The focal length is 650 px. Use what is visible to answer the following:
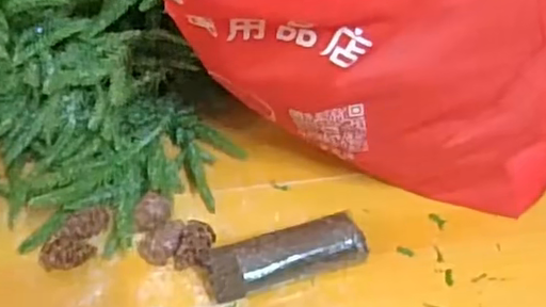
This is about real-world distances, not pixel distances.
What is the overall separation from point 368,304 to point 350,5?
0.209m

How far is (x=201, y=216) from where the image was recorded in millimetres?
487

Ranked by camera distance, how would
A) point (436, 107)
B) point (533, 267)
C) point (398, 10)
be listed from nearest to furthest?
point (398, 10)
point (436, 107)
point (533, 267)

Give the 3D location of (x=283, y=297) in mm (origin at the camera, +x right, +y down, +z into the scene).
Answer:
(7, 100, 452)

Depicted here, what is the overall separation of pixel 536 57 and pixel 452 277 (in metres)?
0.166

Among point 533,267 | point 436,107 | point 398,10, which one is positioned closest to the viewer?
point 398,10

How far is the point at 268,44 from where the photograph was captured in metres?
0.388

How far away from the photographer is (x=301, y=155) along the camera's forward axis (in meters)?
0.533

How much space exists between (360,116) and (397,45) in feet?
0.195

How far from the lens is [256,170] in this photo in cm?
51.8

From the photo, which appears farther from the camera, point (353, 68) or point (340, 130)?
point (340, 130)

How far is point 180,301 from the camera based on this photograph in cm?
44.5

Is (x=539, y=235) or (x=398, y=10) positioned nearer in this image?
(x=398, y=10)

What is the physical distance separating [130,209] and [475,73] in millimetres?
255

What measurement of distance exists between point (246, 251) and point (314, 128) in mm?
95

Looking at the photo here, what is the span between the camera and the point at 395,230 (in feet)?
1.611

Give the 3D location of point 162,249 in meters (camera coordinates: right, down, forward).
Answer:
(-0.076, 0.067, 0.452)

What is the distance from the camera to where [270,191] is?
0.504 m

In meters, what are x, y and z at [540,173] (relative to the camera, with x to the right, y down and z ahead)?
(0.202, 0.015, 0.497)

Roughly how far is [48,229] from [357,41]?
25.9 cm

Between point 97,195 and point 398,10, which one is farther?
point 97,195

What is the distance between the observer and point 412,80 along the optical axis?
1.352 feet

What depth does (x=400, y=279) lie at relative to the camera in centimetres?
46.8
